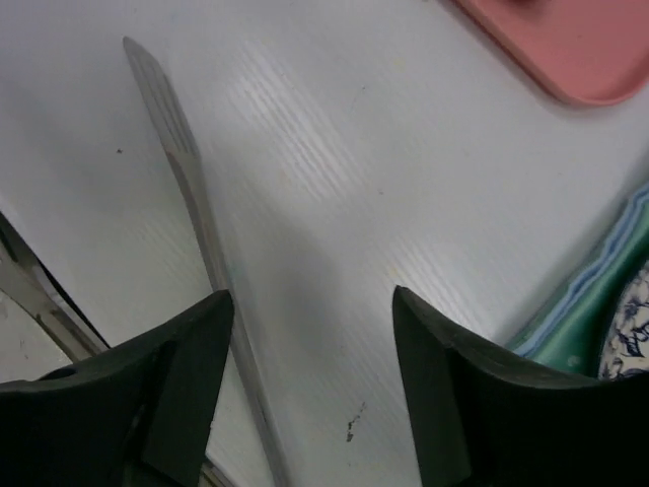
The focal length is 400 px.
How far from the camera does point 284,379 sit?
0.210 metres

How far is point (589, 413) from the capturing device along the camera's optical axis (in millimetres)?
43

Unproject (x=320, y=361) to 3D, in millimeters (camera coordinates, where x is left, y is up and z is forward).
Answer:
(3, -61, 211)

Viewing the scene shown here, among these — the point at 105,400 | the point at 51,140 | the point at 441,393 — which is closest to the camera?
the point at 105,400

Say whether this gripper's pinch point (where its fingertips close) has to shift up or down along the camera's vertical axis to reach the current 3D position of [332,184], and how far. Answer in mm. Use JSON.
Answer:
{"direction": "up", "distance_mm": 52}

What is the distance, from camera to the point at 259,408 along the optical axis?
21.0 cm

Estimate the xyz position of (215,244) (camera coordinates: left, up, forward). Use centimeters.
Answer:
(5.7, 0.1, 20.6)

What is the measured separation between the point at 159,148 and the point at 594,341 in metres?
0.244

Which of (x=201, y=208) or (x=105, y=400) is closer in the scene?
(x=105, y=400)

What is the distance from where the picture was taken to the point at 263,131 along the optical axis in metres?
0.207

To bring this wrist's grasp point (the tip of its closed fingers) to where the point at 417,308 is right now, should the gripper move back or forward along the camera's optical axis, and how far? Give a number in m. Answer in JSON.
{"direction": "back", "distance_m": 0.031}

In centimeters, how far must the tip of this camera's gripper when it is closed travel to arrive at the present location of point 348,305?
6.6

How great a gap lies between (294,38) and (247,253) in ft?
0.374

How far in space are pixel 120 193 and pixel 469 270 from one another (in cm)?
18.6

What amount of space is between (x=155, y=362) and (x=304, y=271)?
12.8 cm

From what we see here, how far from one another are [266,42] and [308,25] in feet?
0.078

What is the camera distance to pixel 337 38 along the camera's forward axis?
208mm

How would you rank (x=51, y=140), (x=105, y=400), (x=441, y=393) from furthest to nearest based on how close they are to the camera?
(x=51, y=140) → (x=441, y=393) → (x=105, y=400)

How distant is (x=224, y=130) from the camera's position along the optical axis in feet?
0.674

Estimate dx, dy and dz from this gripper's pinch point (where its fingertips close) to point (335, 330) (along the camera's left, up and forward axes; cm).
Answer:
(-1.0, -2.5, 6.2)

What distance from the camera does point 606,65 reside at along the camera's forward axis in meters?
0.216

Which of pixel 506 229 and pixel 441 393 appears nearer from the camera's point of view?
pixel 441 393

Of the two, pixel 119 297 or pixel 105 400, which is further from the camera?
pixel 119 297

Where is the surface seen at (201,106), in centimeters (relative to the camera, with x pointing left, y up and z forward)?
(6.4, 7.2, 20.4)

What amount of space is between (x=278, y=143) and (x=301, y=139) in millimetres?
12

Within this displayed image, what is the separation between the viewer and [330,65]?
8.20 inches

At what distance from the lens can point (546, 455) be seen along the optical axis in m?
0.052
